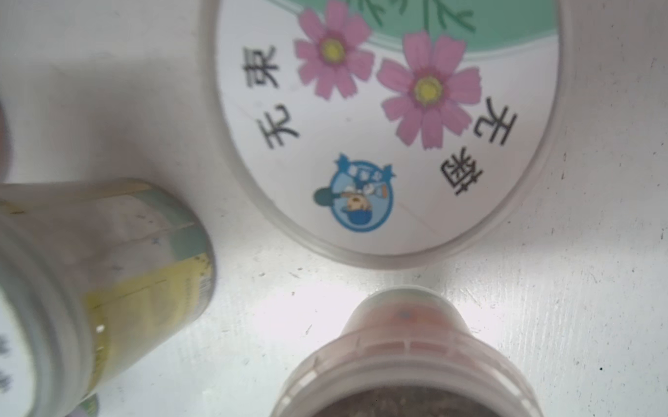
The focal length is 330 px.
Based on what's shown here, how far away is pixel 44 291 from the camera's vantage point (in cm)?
11.3

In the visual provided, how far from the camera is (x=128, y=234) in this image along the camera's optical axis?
5.86 inches

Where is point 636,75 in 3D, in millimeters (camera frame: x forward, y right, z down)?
(131, 131, -55)

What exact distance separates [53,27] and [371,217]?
18.7 centimetres

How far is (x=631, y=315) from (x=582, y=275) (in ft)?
0.113

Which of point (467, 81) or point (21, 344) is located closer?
point (467, 81)

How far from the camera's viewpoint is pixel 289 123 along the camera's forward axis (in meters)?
0.080

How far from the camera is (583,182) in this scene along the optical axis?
0.460 ft

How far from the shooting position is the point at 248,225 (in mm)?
180

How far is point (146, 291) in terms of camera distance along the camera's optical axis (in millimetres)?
144

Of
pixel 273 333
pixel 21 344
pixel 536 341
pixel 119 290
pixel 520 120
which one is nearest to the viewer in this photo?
pixel 520 120

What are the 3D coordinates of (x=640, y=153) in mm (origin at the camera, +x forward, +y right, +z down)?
(133, 140, -24)

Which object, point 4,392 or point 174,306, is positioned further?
point 174,306

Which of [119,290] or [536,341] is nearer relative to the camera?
[119,290]

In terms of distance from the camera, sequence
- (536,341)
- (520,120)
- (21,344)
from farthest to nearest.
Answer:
(536,341), (21,344), (520,120)

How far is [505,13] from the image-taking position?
6.7 centimetres

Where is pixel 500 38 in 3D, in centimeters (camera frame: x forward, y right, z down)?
(6.8, 3.5, -3.3)

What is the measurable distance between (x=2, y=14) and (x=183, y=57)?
83 millimetres

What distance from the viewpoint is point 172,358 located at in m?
0.203

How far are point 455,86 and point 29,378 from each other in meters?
0.143

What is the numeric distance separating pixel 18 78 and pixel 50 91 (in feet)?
0.049

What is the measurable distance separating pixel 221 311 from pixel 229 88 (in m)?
0.142

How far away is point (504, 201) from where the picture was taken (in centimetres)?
7.2
